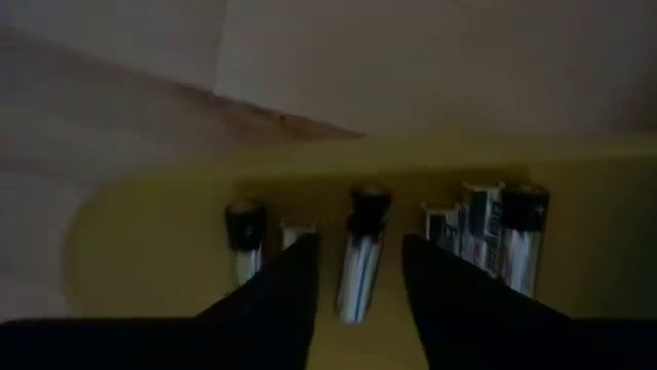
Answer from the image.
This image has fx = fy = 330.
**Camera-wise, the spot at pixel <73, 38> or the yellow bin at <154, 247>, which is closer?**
the spot at pixel <73, 38>

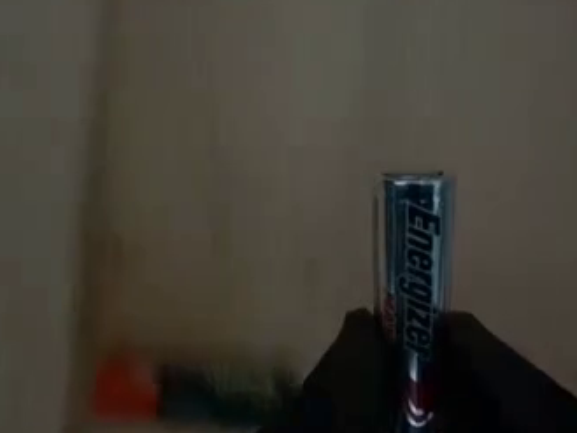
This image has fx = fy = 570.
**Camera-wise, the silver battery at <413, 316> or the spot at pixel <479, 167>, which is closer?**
the silver battery at <413, 316>

